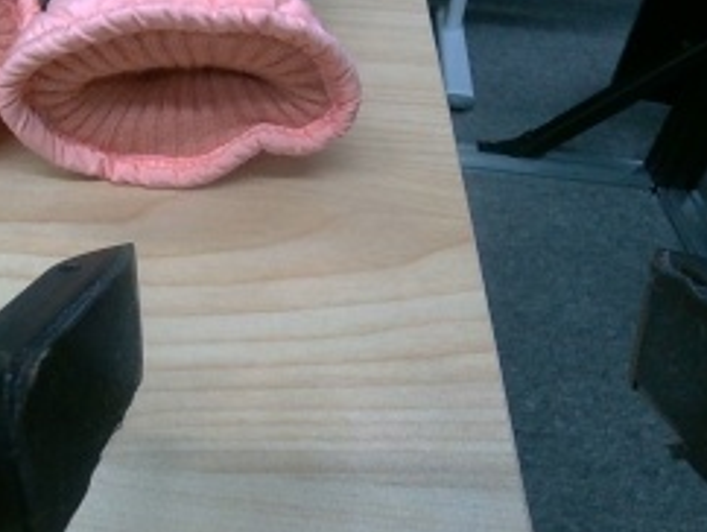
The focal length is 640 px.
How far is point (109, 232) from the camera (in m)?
0.178
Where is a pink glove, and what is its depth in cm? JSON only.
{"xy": [176, 71], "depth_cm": 18.6}
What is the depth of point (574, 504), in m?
0.783
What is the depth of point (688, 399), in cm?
8.2
